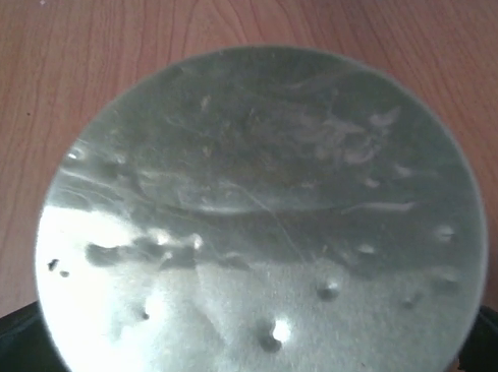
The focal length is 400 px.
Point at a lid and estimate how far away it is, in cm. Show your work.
Position in the image: (262, 250)
Edges: (38, 237), (486, 237)
Span in pixels = 486 - 38 = 448 px
Physical span ≈ 7.9 cm
Distance = focal length * physical span / span in pixels = 400 * 7.9 / 448 = 7.1 cm
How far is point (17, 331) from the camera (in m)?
0.070
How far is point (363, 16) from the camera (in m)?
0.196
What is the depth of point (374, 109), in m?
0.082
